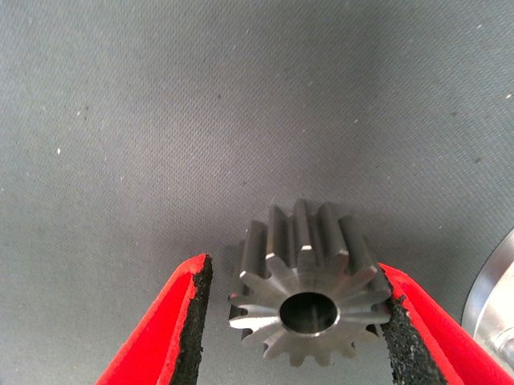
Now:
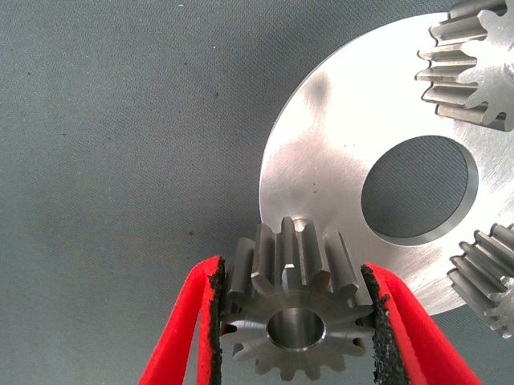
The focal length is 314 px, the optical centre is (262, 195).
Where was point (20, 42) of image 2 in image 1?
[218, 54]
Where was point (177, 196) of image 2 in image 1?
hidden
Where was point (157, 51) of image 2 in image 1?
[416, 93]
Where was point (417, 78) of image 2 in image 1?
out of view
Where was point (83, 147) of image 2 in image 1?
[262, 204]
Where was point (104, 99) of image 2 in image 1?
[315, 146]
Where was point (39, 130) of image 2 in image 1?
[209, 174]
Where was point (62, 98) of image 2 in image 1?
[255, 137]
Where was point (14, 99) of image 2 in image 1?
[185, 129]
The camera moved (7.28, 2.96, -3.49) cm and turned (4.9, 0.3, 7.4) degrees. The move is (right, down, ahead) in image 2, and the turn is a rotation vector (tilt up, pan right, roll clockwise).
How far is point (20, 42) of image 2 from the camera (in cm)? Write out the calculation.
Same point in image 1: (218, 54)
Lens distortion: small
Corrected for the turn = (218, 54) rotated by (-4.9, -0.3, -7.4) degrees = (202, 92)
Disparity in x = 202 − 20 = 182 px
Pixels from centre = 202 − 262 = -60 px
Depth = (focal length × move right − pixels from centre × move ahead) / disparity = (314 × 7.28 − (-60) × (-3.49)) / 182 = (2285.92 − 209.4) / 182 = 2076.52 / 182 = 11.4 cm
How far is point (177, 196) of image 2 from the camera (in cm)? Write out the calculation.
Same point in image 1: hidden, so can't triangulate
Depth by eye ≈ 13.3 cm
